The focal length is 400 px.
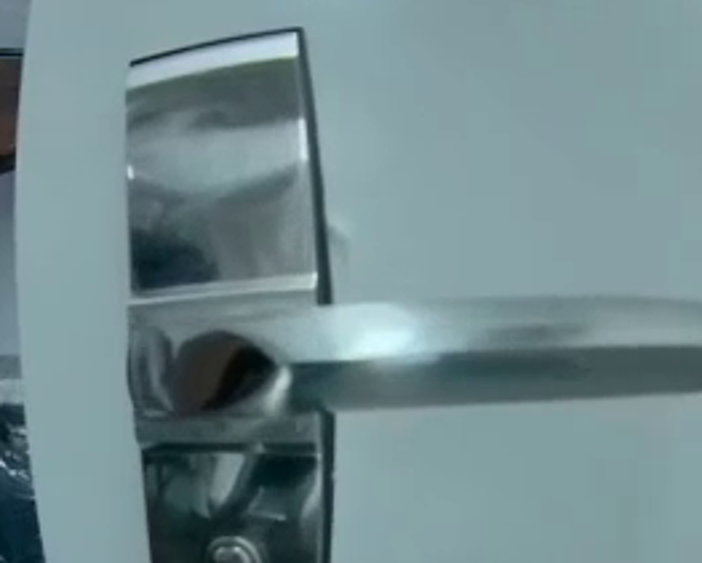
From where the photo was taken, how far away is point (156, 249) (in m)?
0.128

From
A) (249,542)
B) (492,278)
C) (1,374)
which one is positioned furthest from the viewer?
(1,374)

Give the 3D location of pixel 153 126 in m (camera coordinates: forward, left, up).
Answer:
(0.136, 0.066, 0.059)

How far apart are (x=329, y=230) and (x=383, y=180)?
0.97 inches

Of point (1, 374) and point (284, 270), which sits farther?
point (1, 374)

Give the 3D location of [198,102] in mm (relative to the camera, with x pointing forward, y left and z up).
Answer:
(139, 49, 66)

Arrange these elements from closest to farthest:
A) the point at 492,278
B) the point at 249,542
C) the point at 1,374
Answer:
the point at 249,542, the point at 492,278, the point at 1,374

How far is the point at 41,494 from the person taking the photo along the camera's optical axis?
113mm

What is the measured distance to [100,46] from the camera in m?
0.148

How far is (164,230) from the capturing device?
12.9cm

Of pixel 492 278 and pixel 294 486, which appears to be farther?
pixel 492 278

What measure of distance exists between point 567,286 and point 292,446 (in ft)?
0.342

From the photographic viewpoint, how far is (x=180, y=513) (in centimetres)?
11.0

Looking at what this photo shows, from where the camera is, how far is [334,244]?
0.135 m

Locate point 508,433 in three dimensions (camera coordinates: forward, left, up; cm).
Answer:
(12.9, -5.3, -4.6)

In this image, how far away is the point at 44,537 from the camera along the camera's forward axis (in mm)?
109

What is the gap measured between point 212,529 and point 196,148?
0.430 feet

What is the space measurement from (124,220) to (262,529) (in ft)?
0.391

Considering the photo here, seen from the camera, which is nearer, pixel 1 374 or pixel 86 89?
pixel 86 89

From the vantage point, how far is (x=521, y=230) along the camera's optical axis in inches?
5.57

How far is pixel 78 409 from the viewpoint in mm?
120

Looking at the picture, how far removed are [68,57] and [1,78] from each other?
0.761 m
